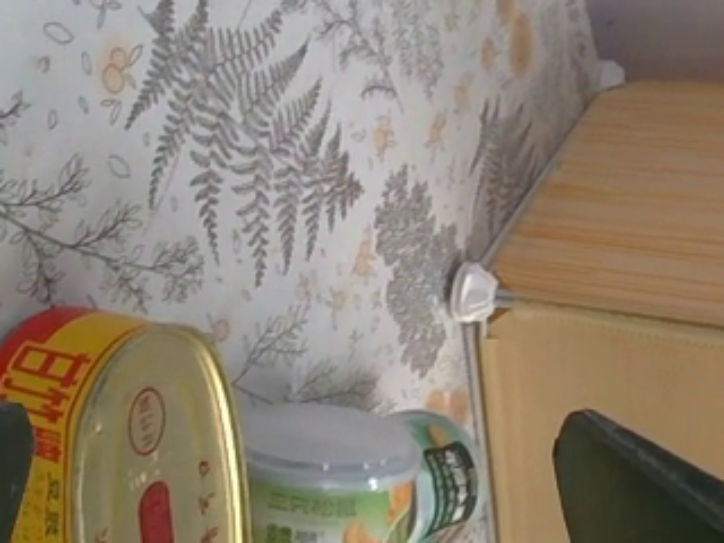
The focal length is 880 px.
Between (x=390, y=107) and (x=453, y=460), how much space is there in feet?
0.550

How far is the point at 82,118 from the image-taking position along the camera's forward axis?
256 millimetres

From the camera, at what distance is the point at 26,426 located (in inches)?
5.83

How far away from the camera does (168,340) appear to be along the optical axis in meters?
0.239

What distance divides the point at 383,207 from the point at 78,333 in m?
0.224

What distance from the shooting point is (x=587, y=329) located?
1.631 ft

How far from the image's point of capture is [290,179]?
35.7 centimetres

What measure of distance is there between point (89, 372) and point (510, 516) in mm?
468

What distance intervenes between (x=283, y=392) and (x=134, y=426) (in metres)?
0.144

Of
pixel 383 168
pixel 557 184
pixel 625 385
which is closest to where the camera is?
pixel 383 168

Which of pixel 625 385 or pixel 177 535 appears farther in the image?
pixel 625 385

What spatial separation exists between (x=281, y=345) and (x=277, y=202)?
0.060 meters

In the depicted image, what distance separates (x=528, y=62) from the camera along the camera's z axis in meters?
0.584

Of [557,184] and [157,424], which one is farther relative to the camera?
[557,184]

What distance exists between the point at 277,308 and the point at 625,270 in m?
0.243

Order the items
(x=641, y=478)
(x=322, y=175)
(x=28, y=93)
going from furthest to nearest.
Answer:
1. (x=322, y=175)
2. (x=28, y=93)
3. (x=641, y=478)

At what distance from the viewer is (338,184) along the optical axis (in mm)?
390

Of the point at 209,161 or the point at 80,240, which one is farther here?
the point at 209,161

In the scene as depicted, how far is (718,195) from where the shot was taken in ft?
1.853

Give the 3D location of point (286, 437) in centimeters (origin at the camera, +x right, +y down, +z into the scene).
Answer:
(-2.7, 6.0, 31.3)

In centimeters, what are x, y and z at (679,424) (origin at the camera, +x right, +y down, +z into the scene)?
(17.9, 8.7, 50.3)

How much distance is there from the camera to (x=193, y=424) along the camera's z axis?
0.845ft

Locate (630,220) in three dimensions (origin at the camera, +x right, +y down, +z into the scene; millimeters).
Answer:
(165, -31, 558)
